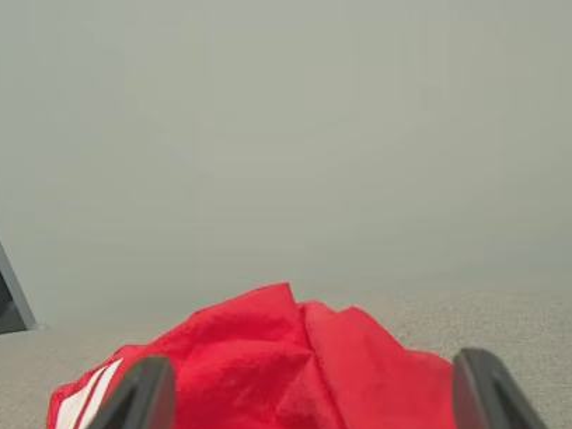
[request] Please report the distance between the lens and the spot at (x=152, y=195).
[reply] 0.908 m
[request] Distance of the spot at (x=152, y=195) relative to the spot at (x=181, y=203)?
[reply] 0.041 m
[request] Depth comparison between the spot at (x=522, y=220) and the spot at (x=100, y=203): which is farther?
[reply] the spot at (x=100, y=203)
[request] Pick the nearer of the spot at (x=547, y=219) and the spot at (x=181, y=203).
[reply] the spot at (x=547, y=219)
